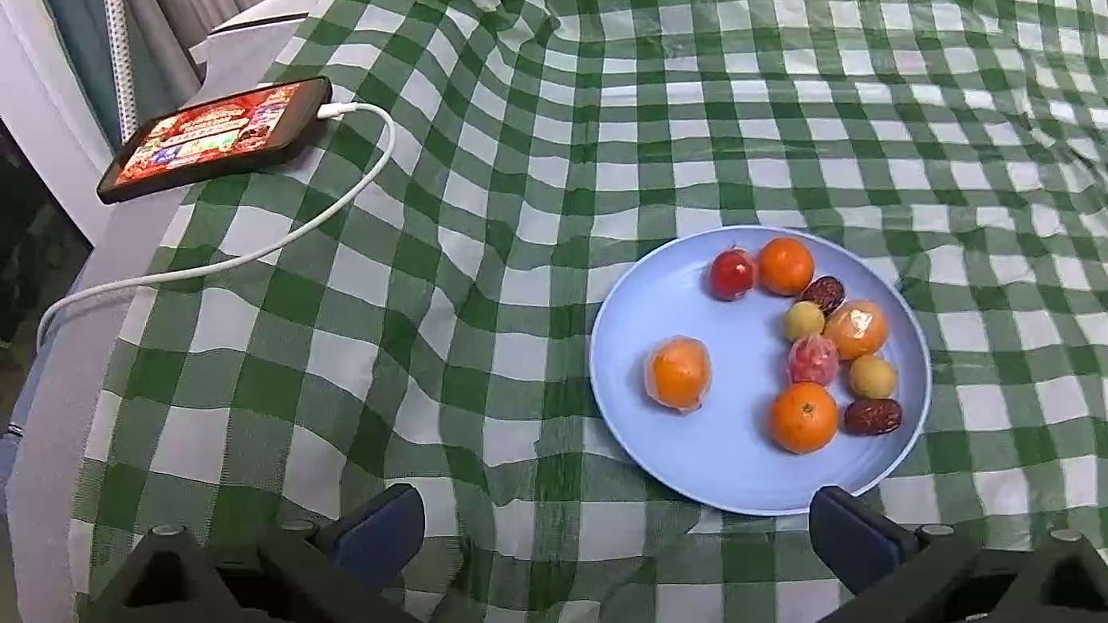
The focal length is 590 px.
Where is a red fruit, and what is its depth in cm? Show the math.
Position in the image: (733, 266)
Opposite edges: (731, 248), (731, 300)
Size in the image = 300 - 248 = 52 px
Real size ~ 3.2 cm
Distance = focal length * real size / size in the image = 590 * 3.2 / 52 = 36.3 cm
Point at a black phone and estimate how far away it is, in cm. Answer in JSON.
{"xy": [254, 128], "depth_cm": 27.0}
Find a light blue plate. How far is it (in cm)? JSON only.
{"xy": [715, 456], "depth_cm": 31.4}
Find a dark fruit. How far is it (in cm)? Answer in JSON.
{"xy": [866, 417], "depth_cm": 30.2}
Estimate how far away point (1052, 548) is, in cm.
7.6
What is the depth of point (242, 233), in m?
0.25
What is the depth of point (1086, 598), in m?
0.06
